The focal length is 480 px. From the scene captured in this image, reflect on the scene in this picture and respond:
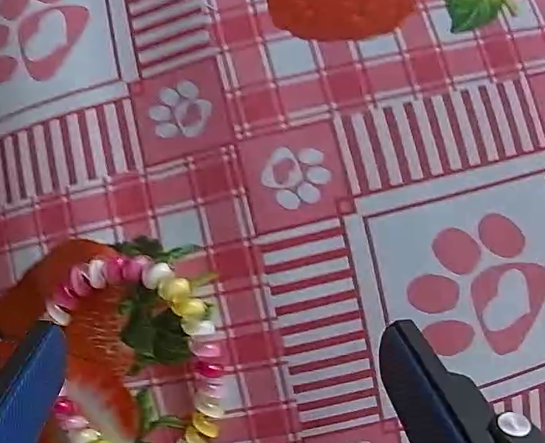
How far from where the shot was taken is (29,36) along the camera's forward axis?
5.79 inches

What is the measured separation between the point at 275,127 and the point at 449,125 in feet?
0.176

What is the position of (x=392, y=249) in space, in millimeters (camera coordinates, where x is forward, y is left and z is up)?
(139, -36, -8)

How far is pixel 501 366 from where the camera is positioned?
13.6 cm

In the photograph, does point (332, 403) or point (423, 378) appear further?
point (332, 403)

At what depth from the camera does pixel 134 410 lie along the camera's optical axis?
0.465 feet

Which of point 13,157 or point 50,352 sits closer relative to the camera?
point 50,352

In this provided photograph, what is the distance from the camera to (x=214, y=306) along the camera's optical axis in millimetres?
142

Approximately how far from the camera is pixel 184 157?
0.469 ft

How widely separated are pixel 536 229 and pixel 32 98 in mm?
173

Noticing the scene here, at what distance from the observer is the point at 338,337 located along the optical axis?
0.139 metres

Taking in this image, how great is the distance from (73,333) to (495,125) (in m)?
0.150

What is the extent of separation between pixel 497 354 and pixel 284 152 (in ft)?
0.304

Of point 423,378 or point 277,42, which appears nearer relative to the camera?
point 423,378

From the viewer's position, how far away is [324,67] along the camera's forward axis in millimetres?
140

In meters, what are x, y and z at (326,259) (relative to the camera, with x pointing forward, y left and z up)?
(0.140, -0.016, -0.011)

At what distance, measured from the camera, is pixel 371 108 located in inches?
5.49

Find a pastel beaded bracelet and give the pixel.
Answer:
(141, 363)
